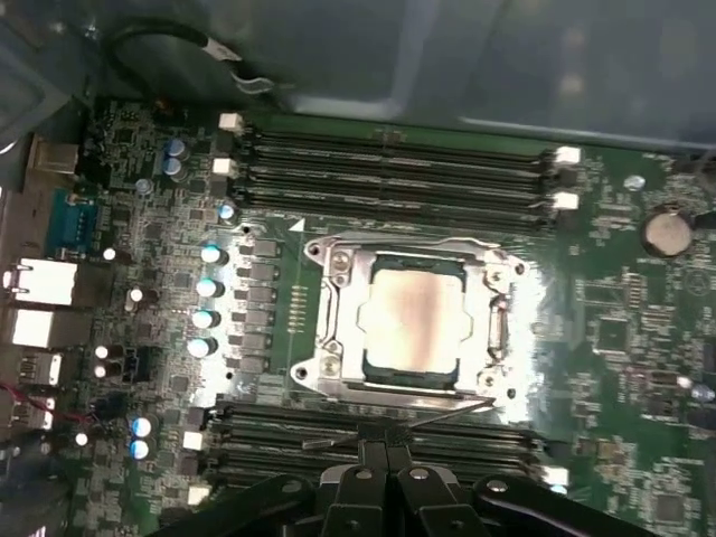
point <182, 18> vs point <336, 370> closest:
point <182, 18>
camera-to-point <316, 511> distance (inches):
4.2
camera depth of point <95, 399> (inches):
7.7
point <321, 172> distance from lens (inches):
8.2
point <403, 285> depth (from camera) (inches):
7.8
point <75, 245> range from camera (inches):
7.9
